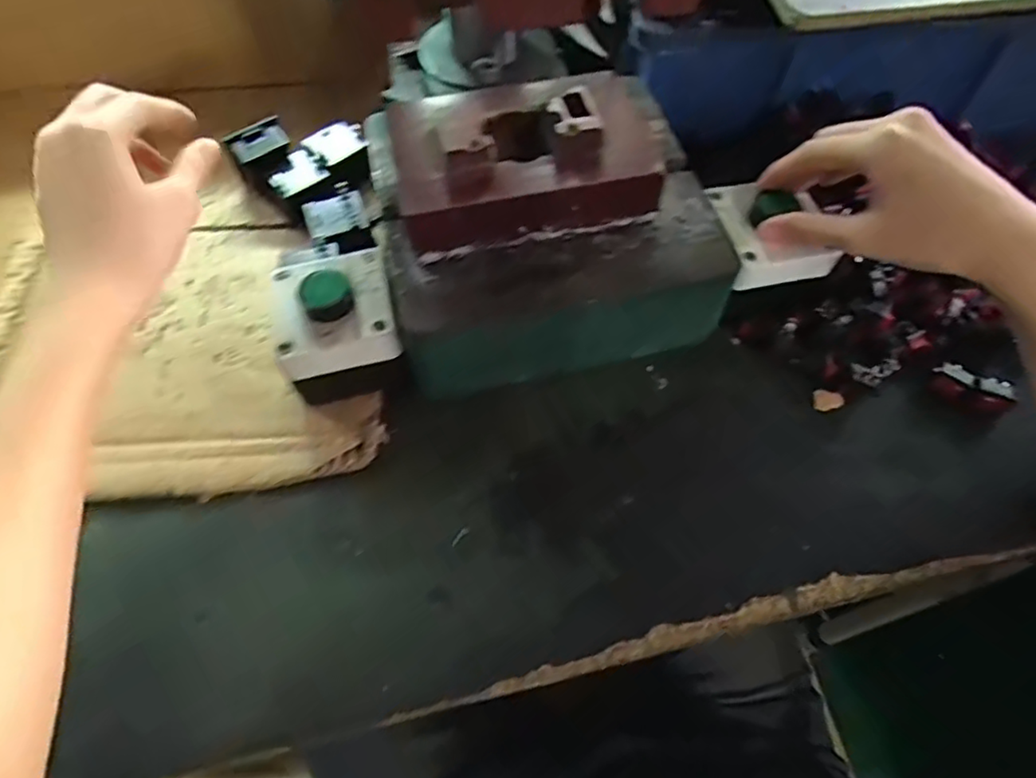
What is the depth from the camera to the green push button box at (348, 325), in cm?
36.1
